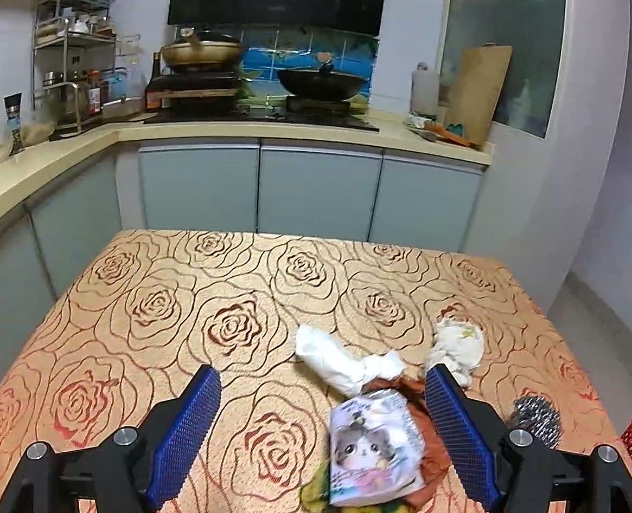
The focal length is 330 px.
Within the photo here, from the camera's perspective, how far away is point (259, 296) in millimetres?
376

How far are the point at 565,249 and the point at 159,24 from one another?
178.6cm

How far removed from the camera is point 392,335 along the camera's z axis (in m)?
0.340

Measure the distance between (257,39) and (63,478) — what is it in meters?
1.507

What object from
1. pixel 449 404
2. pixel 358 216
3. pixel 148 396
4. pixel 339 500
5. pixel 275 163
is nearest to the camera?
pixel 449 404

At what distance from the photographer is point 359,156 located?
0.958 metres

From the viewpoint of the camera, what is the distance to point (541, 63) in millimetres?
694

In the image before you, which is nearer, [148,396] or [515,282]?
[148,396]

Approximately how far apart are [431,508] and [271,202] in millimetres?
908

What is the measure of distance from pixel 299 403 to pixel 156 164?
0.864m

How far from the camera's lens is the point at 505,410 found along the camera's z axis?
256 mm

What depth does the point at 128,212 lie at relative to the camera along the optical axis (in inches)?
36.68

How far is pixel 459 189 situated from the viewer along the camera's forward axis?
105.0 centimetres

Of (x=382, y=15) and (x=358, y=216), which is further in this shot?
(x=382, y=15)

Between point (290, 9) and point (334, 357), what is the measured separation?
135.4cm

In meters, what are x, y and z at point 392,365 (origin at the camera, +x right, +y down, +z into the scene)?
(0.067, 0.095, 0.275)

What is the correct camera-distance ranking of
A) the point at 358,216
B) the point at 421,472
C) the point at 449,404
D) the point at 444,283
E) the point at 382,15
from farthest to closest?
the point at 382,15 → the point at 358,216 → the point at 444,283 → the point at 421,472 → the point at 449,404

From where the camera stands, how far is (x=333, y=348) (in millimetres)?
270

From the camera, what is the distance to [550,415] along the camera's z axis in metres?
0.203

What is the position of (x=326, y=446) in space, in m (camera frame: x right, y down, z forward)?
(0.008, 0.142, 0.223)

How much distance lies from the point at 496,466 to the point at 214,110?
1.172 meters

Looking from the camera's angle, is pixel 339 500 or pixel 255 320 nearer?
pixel 339 500

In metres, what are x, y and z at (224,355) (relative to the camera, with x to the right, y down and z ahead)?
(-0.085, 0.091, 0.292)
